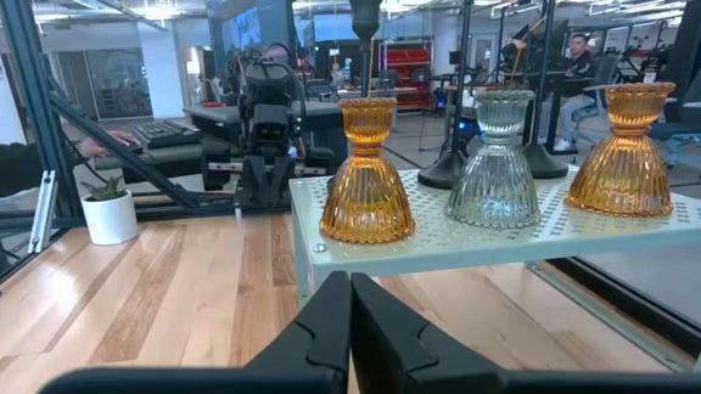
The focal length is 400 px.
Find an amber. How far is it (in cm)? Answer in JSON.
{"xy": [621, 181], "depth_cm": 29.0}
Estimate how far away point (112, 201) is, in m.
0.618
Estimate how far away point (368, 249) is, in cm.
25.4
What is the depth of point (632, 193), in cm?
28.6
